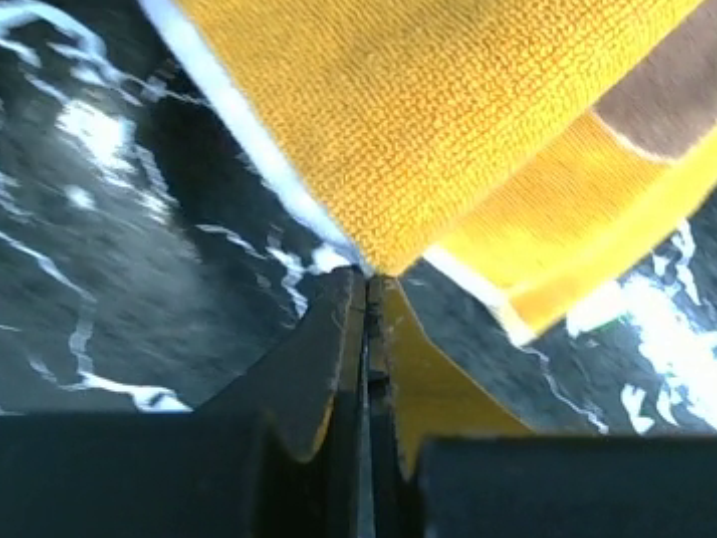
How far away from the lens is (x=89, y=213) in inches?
8.29

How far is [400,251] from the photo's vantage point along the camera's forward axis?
140 mm

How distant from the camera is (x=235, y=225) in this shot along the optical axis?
0.220 metres

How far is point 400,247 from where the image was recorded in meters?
0.139

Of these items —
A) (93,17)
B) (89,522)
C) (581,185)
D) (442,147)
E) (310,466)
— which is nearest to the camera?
(89,522)

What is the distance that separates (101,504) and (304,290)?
199 mm

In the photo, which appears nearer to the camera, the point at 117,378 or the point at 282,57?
the point at 282,57

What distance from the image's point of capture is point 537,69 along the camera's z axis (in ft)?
0.441

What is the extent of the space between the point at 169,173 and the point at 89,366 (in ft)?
0.205

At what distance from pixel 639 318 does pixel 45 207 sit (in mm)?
188

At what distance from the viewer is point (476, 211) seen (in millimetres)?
217

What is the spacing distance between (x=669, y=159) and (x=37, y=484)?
0.705 feet

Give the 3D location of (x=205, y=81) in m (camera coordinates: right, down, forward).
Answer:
(-0.032, -0.040, 0.162)

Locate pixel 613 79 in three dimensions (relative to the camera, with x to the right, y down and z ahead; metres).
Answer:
(0.047, -0.035, 0.140)

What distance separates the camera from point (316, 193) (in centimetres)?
14.0

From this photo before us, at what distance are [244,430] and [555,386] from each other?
23.7 centimetres

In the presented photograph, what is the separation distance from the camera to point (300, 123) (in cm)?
14.3

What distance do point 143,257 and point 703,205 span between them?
175mm

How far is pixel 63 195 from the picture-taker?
20.7 centimetres

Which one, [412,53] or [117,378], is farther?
[117,378]

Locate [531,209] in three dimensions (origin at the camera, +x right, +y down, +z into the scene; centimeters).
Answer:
(4.8, -1.7, 21.8)

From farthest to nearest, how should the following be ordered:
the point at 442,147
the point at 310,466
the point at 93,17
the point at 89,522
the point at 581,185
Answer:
1. the point at 581,185
2. the point at 93,17
3. the point at 442,147
4. the point at 310,466
5. the point at 89,522

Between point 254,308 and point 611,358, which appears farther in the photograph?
point 611,358
